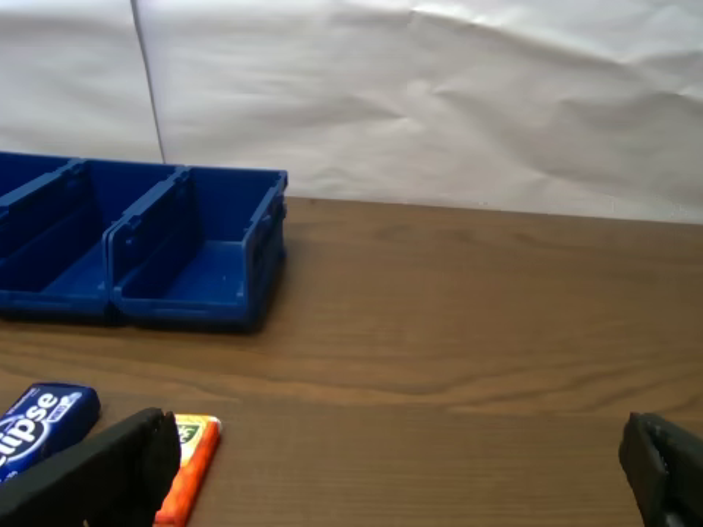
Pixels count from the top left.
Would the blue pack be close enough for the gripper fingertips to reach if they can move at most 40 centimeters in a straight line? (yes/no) Yes
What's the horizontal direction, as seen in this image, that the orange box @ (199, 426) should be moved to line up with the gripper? Right
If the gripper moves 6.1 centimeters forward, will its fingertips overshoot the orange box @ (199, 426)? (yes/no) No
